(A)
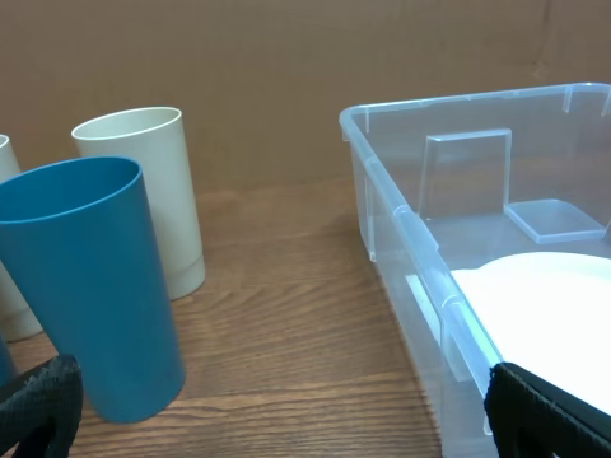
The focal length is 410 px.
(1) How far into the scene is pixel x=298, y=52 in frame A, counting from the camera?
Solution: 0.53 metres
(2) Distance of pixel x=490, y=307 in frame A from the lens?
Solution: 0.31 metres
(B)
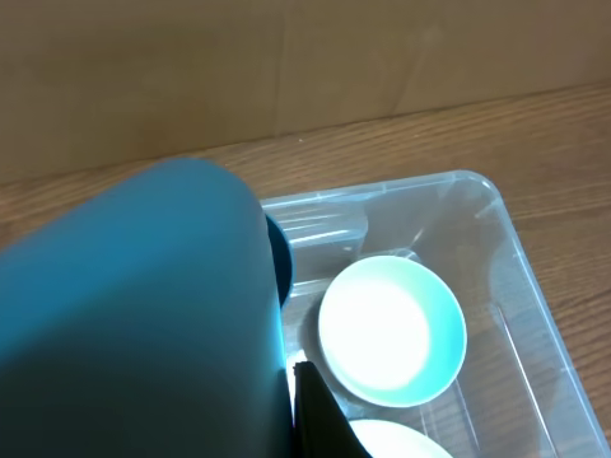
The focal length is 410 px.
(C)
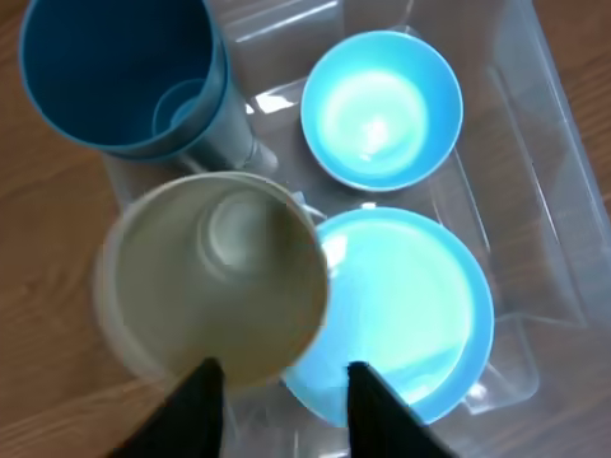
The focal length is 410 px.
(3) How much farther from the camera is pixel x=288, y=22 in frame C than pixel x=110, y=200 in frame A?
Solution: 0.08 metres
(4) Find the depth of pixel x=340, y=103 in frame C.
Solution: 0.33 metres
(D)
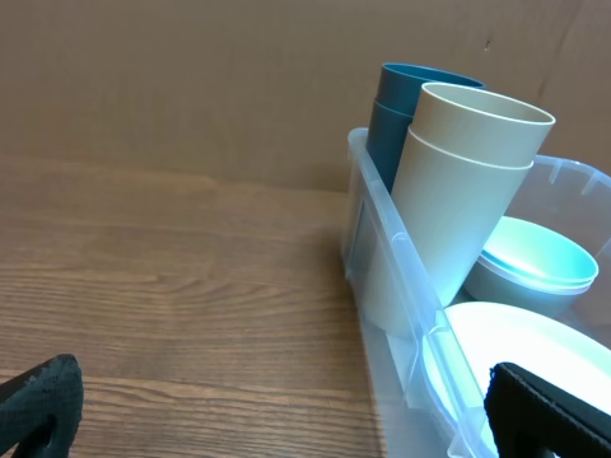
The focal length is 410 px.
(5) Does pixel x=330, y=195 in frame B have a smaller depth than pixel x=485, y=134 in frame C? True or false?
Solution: true
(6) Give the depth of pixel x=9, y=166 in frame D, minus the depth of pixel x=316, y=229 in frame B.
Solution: 0.21 metres
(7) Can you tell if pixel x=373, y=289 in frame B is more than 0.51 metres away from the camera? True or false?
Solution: false
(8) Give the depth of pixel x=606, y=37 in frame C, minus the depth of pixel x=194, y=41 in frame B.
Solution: 0.06 metres
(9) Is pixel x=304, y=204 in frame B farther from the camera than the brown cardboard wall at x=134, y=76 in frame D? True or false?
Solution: false
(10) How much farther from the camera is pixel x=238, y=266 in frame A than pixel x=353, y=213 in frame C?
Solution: 0.09 metres
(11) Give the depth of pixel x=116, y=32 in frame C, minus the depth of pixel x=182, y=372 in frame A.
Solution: -0.09 metres
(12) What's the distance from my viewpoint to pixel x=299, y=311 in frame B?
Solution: 0.40 metres
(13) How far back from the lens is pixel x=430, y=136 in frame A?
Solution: 0.41 metres
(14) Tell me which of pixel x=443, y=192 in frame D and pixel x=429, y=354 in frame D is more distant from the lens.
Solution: pixel x=443, y=192 in frame D
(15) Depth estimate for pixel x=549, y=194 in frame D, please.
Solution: 0.48 metres
